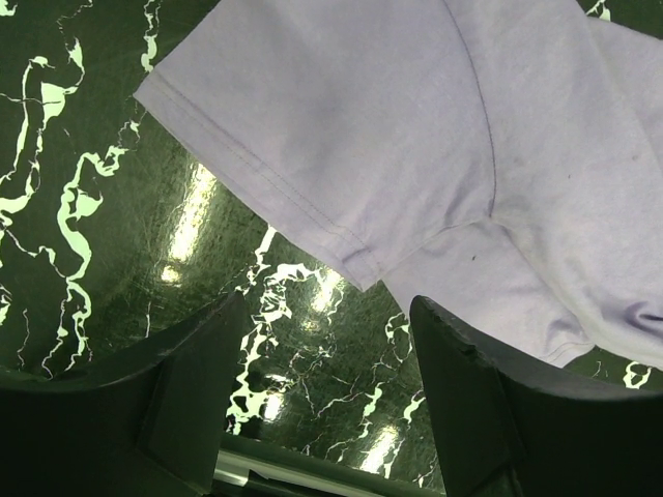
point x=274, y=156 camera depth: 25 centimeters
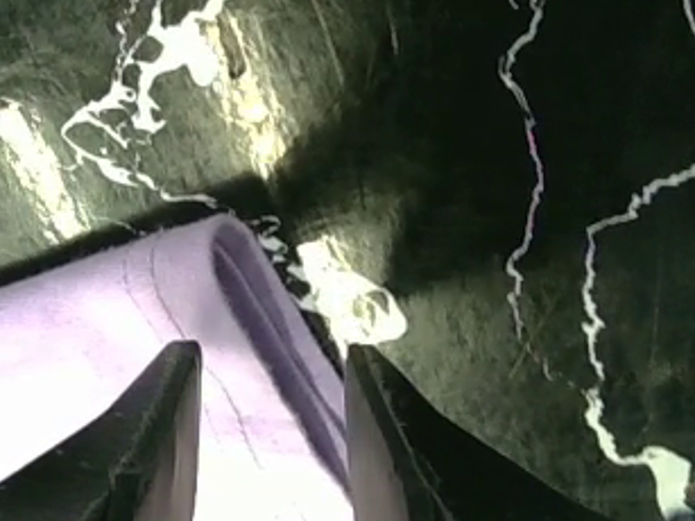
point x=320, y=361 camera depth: 17 centimeters
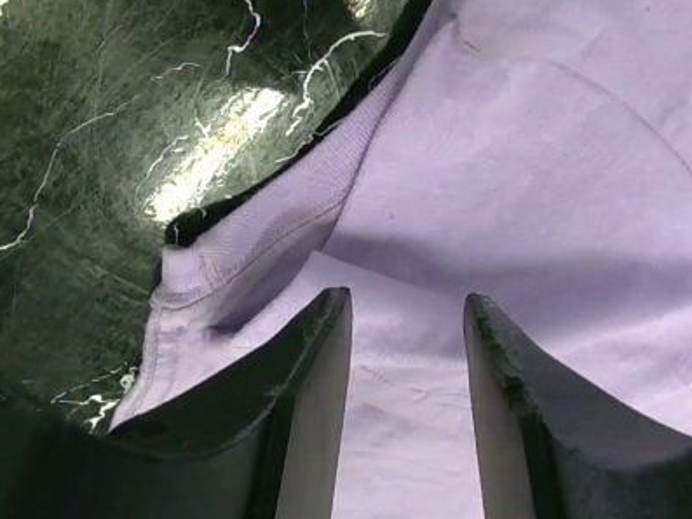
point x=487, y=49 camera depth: 19 centimeters
